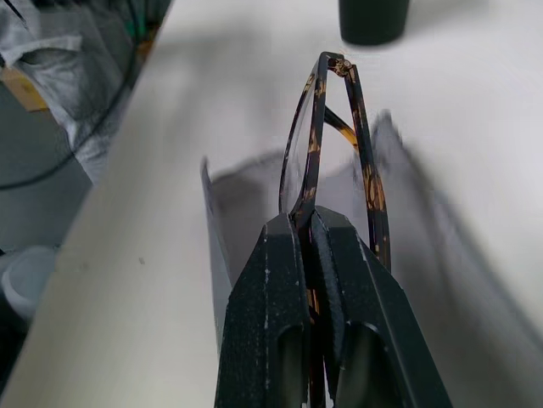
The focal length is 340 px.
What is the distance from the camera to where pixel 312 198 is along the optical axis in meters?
0.09

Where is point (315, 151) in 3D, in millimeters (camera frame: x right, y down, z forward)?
(13, -14, 91)

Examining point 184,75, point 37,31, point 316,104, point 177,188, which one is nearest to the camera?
point 316,104

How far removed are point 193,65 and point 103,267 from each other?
0.23 metres

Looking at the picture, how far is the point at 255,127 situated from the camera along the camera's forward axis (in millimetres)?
254

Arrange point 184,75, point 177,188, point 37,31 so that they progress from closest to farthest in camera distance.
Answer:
1. point 177,188
2. point 184,75
3. point 37,31

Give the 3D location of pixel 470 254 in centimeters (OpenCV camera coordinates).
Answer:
(9.5, 2.4, 15.8)

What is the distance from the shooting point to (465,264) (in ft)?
0.51

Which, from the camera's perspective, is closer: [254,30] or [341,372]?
[341,372]

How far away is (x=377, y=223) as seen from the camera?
94 mm

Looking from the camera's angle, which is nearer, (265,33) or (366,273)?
(366,273)

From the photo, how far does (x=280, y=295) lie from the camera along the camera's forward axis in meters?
0.06

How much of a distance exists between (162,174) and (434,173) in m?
0.18

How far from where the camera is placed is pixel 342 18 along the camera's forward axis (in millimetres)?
305

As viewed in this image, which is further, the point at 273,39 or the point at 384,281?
the point at 273,39

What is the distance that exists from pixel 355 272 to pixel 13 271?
1.251 ft

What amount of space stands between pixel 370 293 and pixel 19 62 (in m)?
0.93

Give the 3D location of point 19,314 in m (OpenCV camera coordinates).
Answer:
(-0.238, 0.105, 0.319)

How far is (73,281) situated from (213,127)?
146mm

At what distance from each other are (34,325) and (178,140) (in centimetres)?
15.3

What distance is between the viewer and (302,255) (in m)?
0.09

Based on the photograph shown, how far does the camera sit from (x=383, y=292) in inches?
2.47

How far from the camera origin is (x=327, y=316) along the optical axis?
0.211ft
